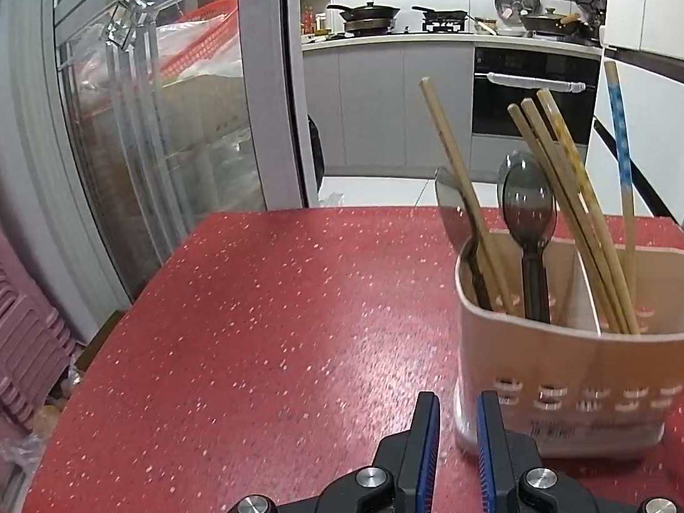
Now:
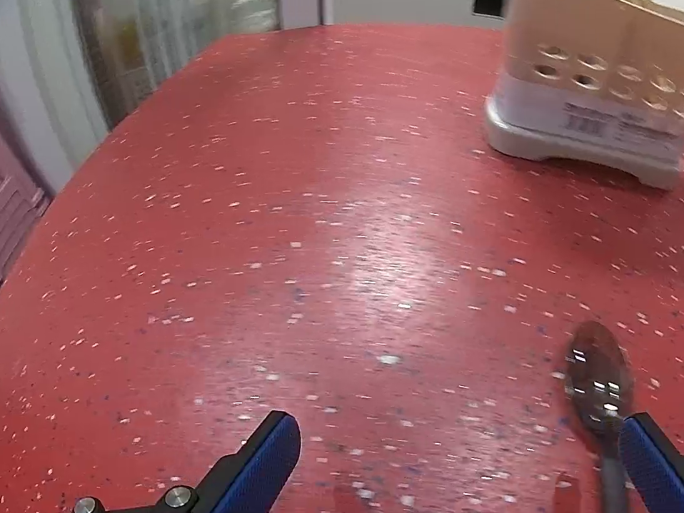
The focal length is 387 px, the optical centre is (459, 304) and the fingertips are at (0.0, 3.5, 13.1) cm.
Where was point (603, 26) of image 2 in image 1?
[564, 357]
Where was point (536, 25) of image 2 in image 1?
[490, 363]
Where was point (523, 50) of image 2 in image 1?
[478, 380]
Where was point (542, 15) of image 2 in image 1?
[495, 353]
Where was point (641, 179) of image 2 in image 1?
[614, 459]
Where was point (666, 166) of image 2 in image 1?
[643, 443]
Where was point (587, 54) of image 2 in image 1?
[548, 383]
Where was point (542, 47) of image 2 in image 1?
[498, 380]
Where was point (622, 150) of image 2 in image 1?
[593, 443]
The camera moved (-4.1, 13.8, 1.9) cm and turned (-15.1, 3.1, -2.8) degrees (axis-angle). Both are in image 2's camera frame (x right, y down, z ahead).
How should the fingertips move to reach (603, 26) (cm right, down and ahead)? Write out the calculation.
Match in image 1: (564, 357)
Lens distortion: too large to triangulate
Depth by eye ≈ 16.5 cm
Right of the camera ≈ 8.1 cm
Down from the camera ≈ -15.6 cm
From the fingertips = (right, down, depth) - fingertips = (8.1, -15.6, 16.5) - (0.0, 3.5, 13.1) = (8.1, -19.1, 3.4) cm
Would closing now pinch that exact spot? no
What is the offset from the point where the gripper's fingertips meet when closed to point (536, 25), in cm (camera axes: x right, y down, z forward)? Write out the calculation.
Match in image 1: (490, 363)
Lens distortion: too large to triangulate
Depth by eye ≈ 17.6 cm
Right of the camera ≈ 4.4 cm
Down from the camera ≈ -15.9 cm
From the fingertips = (right, down, depth) - fingertips = (4.4, -15.9, 17.6) - (0.0, 3.5, 13.1) = (4.4, -19.4, 4.5) cm
Would closing now pinch that exact spot? no
